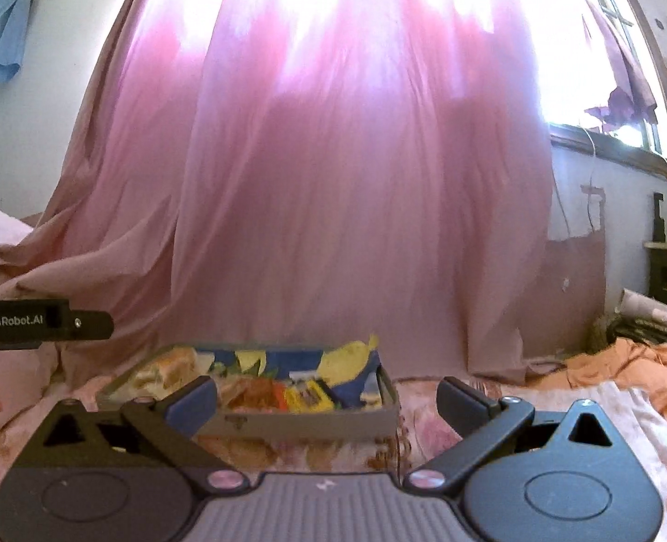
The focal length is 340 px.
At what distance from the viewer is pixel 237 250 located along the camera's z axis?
650mm

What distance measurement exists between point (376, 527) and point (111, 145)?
746mm

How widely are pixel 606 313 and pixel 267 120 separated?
3.208 ft

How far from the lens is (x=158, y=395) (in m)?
0.351

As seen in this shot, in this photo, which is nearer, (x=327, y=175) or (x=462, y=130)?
(x=327, y=175)

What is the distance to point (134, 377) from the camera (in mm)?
367

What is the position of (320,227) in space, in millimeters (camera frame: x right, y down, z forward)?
(-22, -78, 612)

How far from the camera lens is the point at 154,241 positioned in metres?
0.546

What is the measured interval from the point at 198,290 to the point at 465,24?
0.882m

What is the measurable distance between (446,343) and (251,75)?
679 millimetres

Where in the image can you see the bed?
(624, 432)

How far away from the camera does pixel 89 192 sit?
1.779 feet

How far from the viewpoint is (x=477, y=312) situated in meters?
0.650

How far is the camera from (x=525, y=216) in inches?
24.18

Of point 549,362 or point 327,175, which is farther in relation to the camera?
point 549,362

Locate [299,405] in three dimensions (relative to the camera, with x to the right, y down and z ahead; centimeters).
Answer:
(-3.9, 15.3, 36.9)

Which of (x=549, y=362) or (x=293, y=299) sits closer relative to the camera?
(x=293, y=299)

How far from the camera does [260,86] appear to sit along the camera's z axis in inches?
25.22
